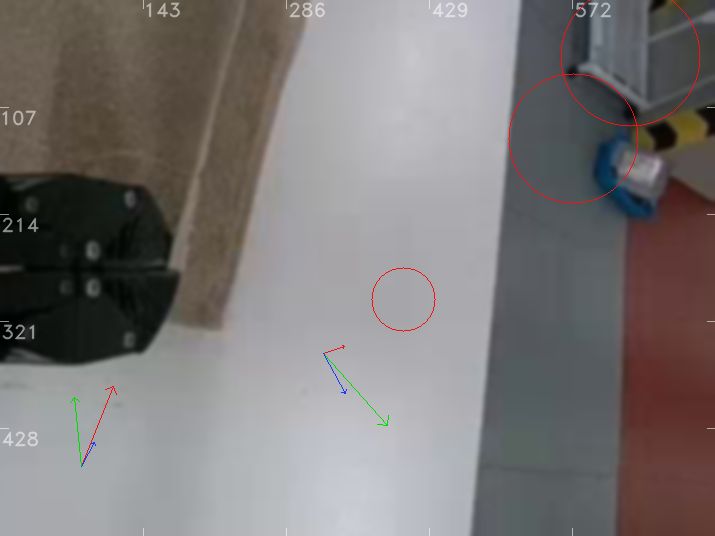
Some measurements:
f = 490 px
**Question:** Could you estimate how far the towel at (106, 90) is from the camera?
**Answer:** Depth: 0.8 feet.

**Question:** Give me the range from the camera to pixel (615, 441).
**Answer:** That's 5.9 feet.

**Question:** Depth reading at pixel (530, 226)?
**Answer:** 5.6 feet.

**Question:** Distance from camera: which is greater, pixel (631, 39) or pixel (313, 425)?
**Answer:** Pixel (631, 39) is the farther one.

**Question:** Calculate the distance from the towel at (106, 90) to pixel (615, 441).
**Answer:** About 6.7 feet apart.

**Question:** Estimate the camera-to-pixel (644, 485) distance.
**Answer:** Maybe 6.2 feet.

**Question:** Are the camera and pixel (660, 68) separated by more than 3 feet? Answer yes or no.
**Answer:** yes

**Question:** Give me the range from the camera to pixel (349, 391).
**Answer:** I'd say 1.1 feet.

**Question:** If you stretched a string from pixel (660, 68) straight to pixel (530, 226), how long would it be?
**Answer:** ~3.4 feet

